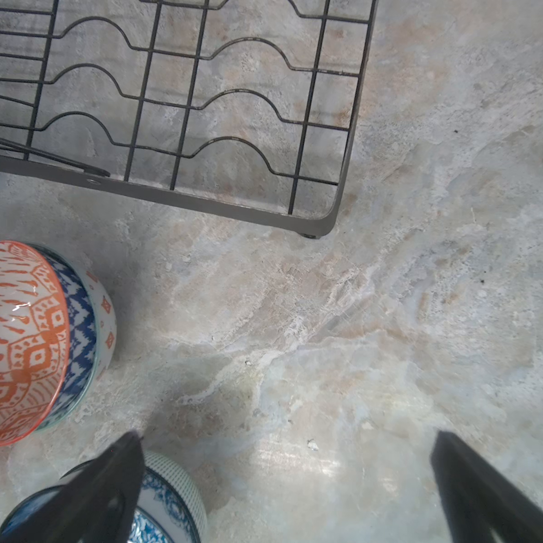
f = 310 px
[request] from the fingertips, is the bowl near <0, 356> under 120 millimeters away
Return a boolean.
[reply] False
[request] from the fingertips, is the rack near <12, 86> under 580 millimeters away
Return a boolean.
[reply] True
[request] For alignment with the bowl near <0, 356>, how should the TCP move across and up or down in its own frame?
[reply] Left 221 millimeters; down 66 millimeters
